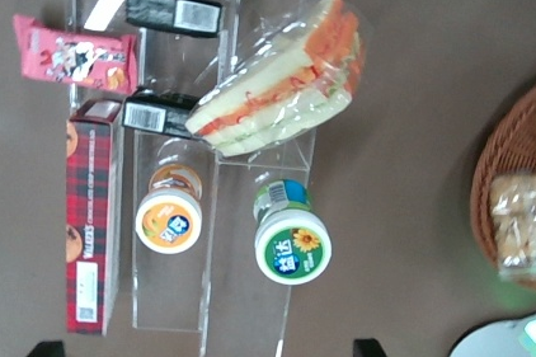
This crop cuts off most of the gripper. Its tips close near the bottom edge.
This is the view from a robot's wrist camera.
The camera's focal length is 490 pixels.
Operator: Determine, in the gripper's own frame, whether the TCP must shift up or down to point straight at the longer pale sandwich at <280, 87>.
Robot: up
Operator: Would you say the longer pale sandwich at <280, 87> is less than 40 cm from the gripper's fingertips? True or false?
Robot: true
